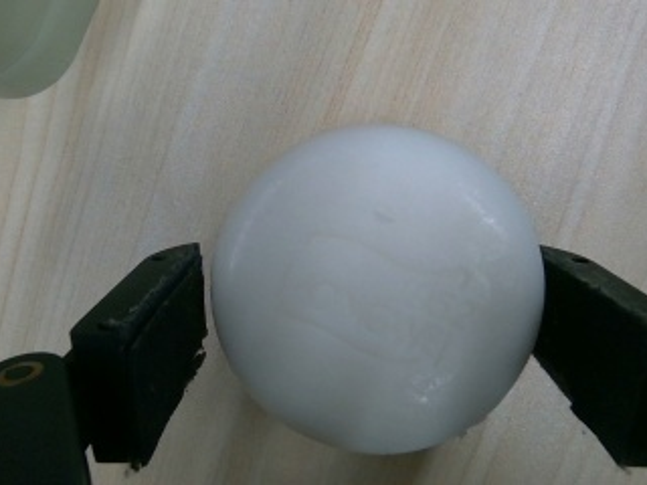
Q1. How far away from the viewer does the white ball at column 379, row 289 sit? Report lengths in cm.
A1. 8 cm.

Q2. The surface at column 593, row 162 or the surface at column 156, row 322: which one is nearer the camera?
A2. The surface at column 156, row 322.

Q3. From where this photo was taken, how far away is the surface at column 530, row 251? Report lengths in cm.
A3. 8 cm.

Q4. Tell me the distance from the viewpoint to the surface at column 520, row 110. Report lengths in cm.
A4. 11 cm.

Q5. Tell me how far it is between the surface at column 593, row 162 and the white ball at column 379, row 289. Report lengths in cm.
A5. 7 cm.

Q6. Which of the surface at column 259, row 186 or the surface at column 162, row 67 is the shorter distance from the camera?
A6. The surface at column 259, row 186.

